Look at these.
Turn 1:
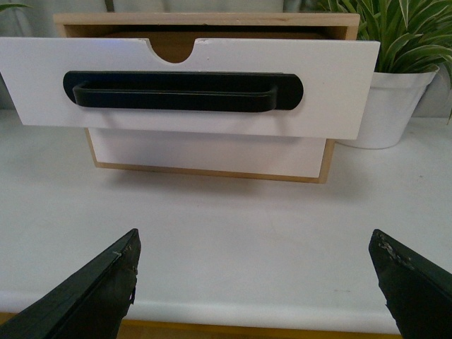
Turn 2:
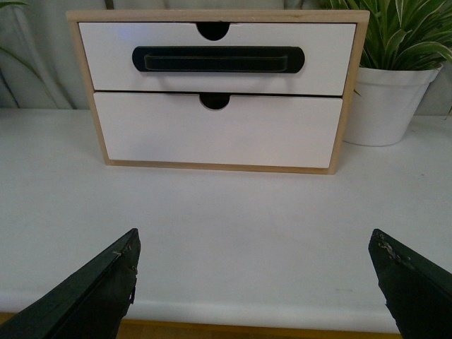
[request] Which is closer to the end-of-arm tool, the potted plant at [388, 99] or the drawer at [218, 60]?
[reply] The drawer.
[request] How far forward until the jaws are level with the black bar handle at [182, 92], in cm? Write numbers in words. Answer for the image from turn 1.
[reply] Fifteen centimetres.
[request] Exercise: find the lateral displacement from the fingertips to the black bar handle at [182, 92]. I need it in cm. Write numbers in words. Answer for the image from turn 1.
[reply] Left four centimetres.
